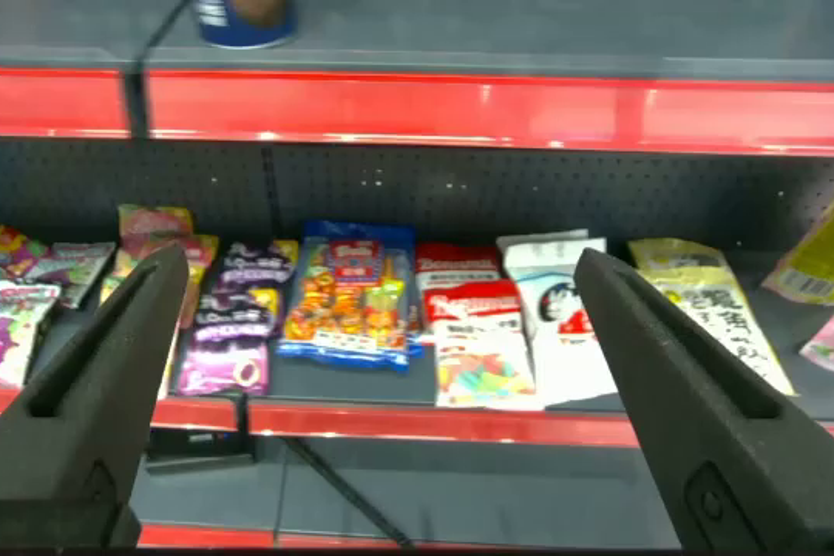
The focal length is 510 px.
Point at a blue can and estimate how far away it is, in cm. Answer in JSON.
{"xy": [243, 23], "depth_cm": 30.6}
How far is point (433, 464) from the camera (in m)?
0.94
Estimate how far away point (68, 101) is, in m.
0.32
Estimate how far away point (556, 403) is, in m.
0.60
